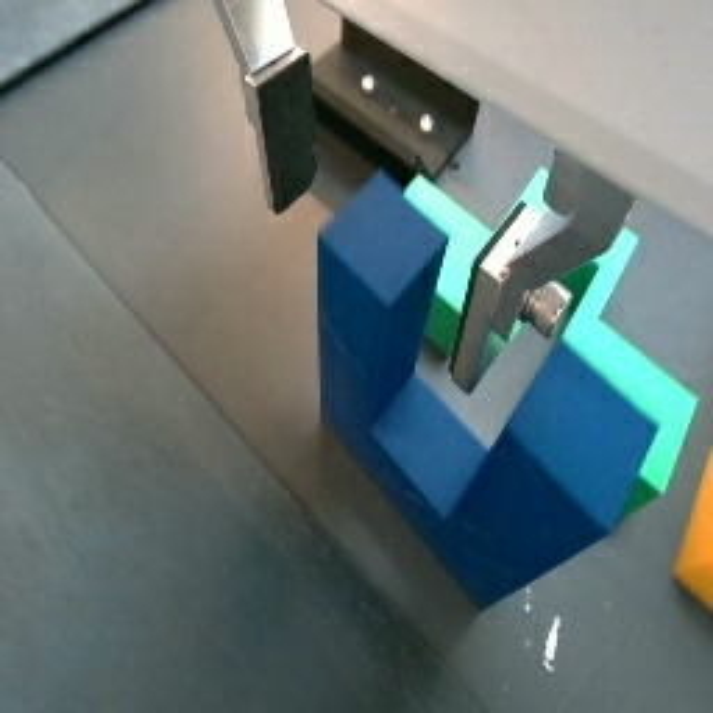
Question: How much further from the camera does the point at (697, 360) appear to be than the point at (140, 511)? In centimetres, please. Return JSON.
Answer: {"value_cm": 9.7}

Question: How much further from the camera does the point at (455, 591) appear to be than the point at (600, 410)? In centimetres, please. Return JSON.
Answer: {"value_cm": 7.6}

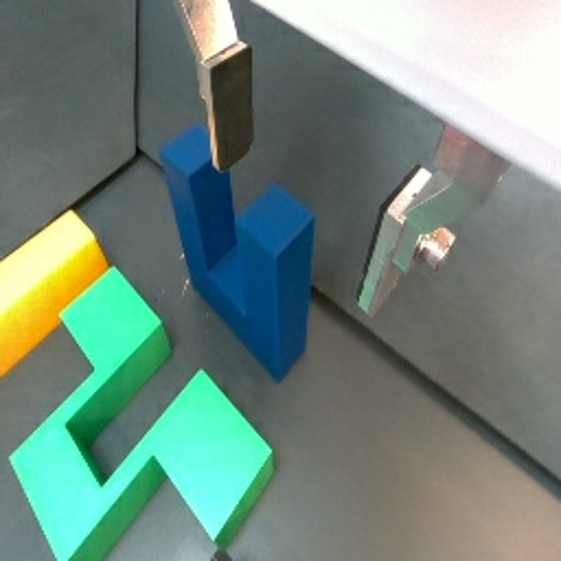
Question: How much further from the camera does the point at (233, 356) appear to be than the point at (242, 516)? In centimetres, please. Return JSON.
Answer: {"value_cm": 6.0}

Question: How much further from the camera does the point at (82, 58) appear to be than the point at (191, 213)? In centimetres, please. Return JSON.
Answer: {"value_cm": 12.1}

